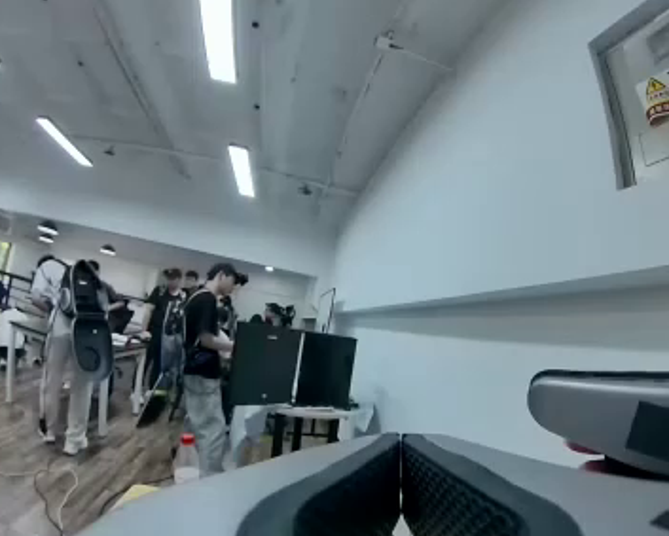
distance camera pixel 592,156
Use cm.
The camera is 53.2 cm from pixel 592,156.
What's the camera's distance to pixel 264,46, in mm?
It's roughly 2039 mm from the lens.
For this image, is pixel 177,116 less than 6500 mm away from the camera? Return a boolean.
true
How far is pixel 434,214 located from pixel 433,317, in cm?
roughly 55.9 cm
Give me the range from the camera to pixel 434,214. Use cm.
Maybe 141.7 cm.
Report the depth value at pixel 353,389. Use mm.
The depth is 2612 mm.
